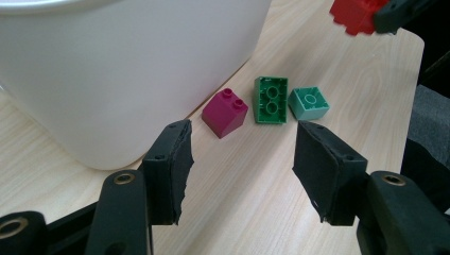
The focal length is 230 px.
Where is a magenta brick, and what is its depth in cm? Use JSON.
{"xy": [226, 113], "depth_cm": 22.0}
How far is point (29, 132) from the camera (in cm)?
20.7
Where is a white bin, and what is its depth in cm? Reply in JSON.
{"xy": [122, 69], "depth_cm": 11.9}
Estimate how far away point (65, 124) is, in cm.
13.3
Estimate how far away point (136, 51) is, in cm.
11.8
